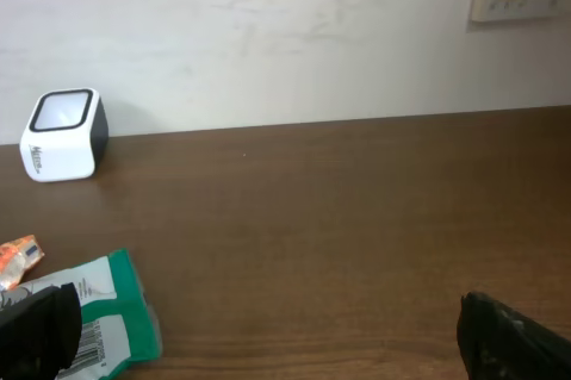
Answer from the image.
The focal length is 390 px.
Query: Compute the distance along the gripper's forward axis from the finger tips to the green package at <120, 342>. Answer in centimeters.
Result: It's 12.4 cm.
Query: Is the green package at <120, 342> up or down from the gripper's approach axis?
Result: Move the gripper down.
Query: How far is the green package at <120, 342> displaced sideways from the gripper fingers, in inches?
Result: 3.9 in to the left, approximately.
